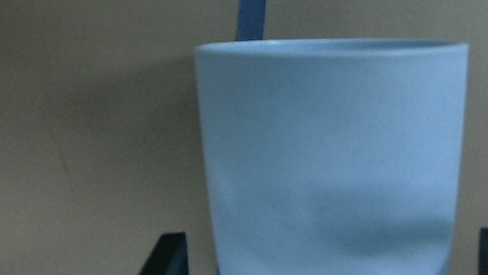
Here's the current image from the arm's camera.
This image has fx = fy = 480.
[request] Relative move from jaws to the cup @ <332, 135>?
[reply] right by 0.0 inches, up by 1.4 inches and forward by 0.1 inches
